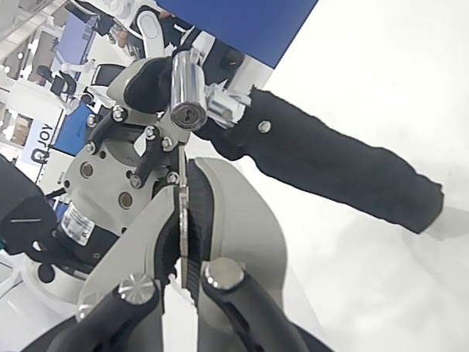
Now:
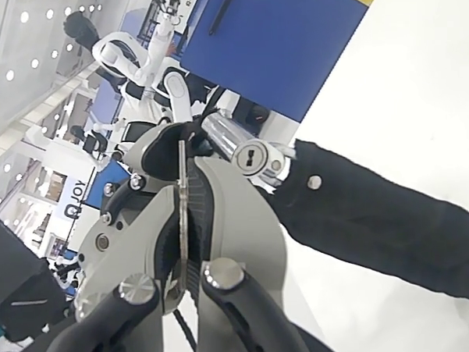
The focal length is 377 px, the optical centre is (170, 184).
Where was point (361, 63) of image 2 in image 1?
[337, 11]
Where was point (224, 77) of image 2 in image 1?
[200, 19]
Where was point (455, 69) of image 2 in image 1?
[424, 21]
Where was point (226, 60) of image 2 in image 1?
[205, 1]
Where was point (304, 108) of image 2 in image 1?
[279, 54]
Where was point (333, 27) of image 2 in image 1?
out of view
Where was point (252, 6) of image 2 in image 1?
out of view
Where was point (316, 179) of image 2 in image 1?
moved
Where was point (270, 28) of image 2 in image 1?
out of view
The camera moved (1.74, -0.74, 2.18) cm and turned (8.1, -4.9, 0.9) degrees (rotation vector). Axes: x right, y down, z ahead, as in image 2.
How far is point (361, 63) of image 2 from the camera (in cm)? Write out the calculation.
Same point in image 1: (337, 11)
Lens distortion: small
Without the rotation = (337, 11) rotated by (-8.1, 4.9, -0.9) degrees = (364, 64)
Parallax in x = 364 - 361 = 3 px, too small to triangulate
Depth ~ 58.3 cm
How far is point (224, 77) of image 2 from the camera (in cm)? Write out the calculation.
Same point in image 1: (200, 19)
Lens distortion: small
Without the rotation = (200, 19) rotated by (-8.1, 4.9, -0.9) degrees = (228, 77)
Parallax in x = 228 - 224 = 4 px, too small to triangulate
Depth ~ 125.0 cm
